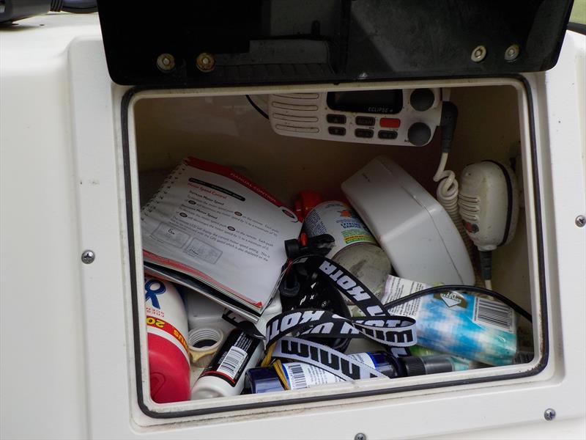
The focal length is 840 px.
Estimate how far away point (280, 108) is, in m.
0.768
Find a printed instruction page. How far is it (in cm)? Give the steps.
Location: (219, 229)
Edges: (154, 196), (282, 265)
Size in pixels = sqrt((282 - 154)^2 + (265 - 196)^2) = 145 px
Physical size ≈ 13.3 cm
Depth = focal length * physical size / size in pixels = 840 * 13.3 / 145 = 77.0 cm
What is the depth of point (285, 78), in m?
0.612
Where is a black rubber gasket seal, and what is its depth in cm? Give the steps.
Location: (340, 394)
Edges: (132, 298), (545, 271)
Size in pixels = sqrt((545 - 132)^2 + (298 - 271)^2) = 414 px
Physical size ≈ 31.2 cm
Depth = focal length * physical size / size in pixels = 840 * 31.2 / 414 = 63.3 cm
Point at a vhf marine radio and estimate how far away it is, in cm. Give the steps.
Location: (359, 116)
Edges: (269, 114), (439, 116)
Size in pixels = sqrt((439 - 269)^2 + (116 - 114)^2) = 170 px
Physical size ≈ 15.4 cm
Depth = focal length * physical size / size in pixels = 840 * 15.4 / 170 = 76.1 cm
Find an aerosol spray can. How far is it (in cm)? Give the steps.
Location: (166, 342)
Edges: (160, 279), (172, 401)
Size in pixels = sqrt((172 - 160)^2 + (401 - 279)^2) = 123 px
Physical size ≈ 9.9 cm
Depth = focal length * physical size / size in pixels = 840 * 9.9 / 123 = 67.6 cm
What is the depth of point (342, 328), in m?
0.687
